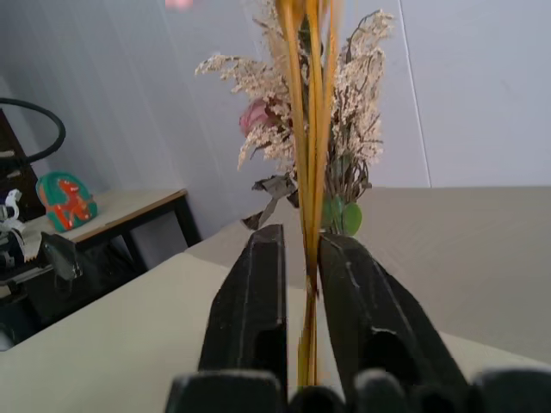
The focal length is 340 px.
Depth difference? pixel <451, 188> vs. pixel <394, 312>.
23.9 inches

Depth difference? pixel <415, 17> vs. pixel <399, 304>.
20.5 inches

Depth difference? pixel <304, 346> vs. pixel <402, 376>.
1.9 inches

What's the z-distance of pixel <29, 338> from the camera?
24.4 inches

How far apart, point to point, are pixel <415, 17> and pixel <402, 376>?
26.8 inches

